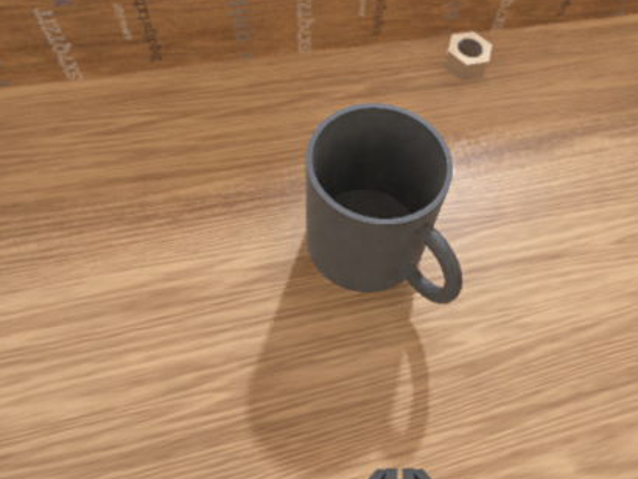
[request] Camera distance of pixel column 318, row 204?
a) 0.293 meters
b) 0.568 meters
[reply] a) 0.293 meters
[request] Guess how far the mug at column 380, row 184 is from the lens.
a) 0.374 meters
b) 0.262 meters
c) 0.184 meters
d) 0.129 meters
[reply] a) 0.374 meters
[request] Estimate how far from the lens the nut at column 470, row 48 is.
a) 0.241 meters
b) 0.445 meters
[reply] b) 0.445 meters
